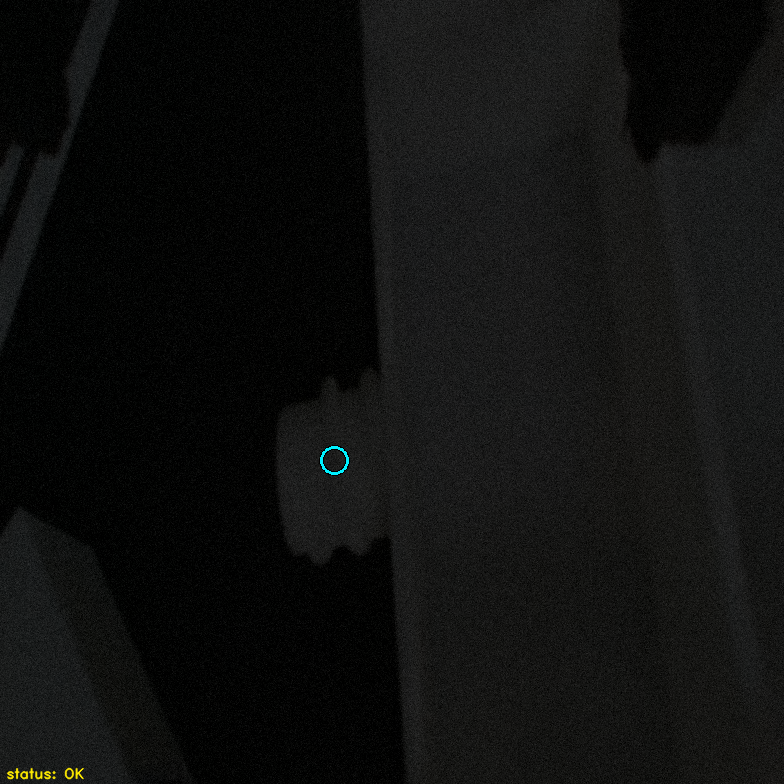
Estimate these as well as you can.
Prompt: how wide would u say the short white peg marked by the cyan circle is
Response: Roughly 2.4 cm.

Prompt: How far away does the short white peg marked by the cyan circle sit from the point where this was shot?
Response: 12.3 cm from the camera.

